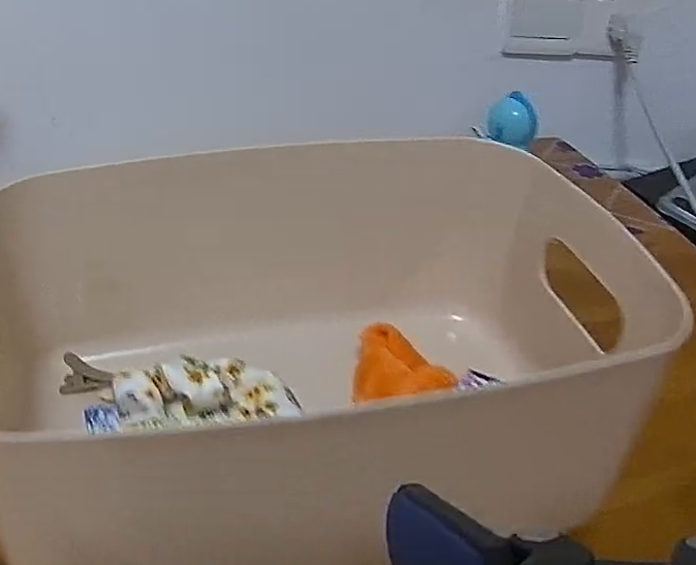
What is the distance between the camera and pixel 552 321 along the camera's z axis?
40.7 centimetres

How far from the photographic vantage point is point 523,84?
29.13 inches

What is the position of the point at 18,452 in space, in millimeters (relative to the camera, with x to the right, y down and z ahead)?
(-99, 52, 214)

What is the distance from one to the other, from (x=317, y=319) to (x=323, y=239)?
0.052 m

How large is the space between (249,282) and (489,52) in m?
0.402

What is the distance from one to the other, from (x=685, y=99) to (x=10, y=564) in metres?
0.836

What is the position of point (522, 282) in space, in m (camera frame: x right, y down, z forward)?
(0.100, 0.000, 0.433)

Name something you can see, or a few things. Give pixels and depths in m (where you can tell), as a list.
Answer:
- small blue-and-white packet (103, 419)
- small printed box (480, 378)
- floral fabric scrunchie (207, 394): 0.298 m
- beige plastic basket (305, 502): 0.255 m
- metal hair clip (83, 373): 0.403 m

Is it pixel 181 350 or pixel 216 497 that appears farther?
pixel 181 350

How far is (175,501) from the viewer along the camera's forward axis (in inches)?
9.46

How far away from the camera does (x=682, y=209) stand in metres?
0.722

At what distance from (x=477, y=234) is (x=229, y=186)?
5.83 inches

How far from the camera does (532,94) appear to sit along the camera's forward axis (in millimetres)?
749

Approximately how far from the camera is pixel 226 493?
242 mm

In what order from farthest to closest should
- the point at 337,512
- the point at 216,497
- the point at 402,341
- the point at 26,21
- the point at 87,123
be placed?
the point at 87,123 > the point at 26,21 > the point at 402,341 > the point at 337,512 > the point at 216,497

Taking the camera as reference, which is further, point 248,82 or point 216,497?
point 248,82

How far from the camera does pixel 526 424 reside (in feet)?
0.861

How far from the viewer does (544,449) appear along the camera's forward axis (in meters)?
0.278
